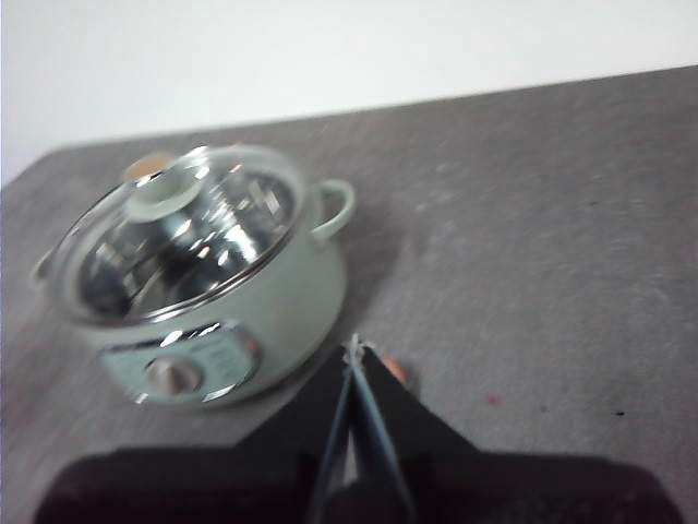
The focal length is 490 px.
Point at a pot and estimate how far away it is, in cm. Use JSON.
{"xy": [219, 317], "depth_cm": 35.7}
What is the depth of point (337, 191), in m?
0.44
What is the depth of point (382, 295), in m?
0.49
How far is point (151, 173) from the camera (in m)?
0.39
